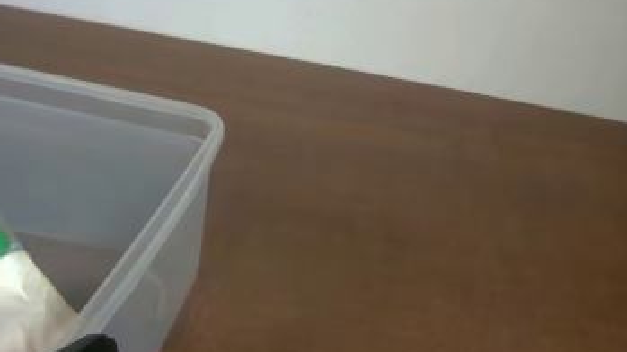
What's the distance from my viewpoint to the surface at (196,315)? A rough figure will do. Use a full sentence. The z-distance from the camera to the surface at (196,315) is 33 cm.
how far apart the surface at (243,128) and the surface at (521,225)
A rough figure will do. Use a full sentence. Between the surface at (243,128) and the surface at (521,225), the distance is 24 cm.
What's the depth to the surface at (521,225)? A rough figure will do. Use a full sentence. The camera's distance to the surface at (521,225) comes out to 43 cm.
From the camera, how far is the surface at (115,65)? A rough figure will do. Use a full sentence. The surface at (115,65) appears at a camera distance of 57 cm.
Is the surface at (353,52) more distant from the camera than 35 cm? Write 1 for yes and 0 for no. 1
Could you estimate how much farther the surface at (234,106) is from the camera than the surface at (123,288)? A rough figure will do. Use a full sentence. Taking the surface at (123,288) as the reference, the surface at (234,106) is farther away by 32 cm.
